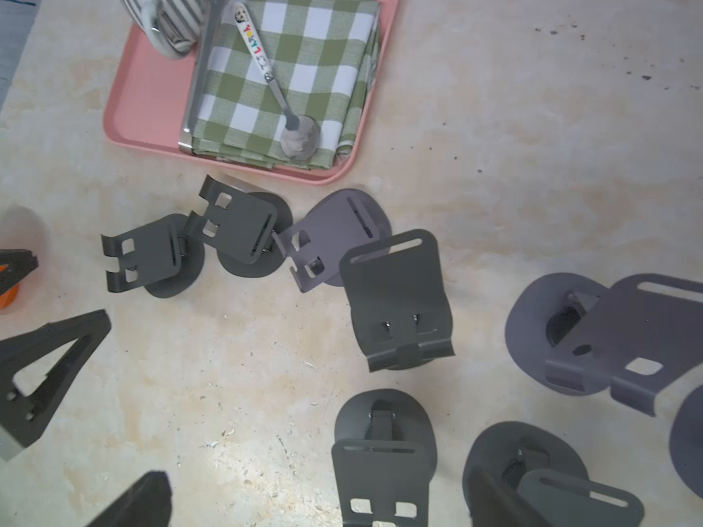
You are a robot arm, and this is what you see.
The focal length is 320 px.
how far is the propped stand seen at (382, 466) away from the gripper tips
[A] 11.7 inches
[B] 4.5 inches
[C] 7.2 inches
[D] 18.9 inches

B

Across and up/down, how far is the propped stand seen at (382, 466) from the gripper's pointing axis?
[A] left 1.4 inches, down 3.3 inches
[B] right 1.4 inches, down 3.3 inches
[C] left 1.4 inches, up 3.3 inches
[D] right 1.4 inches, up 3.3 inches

B

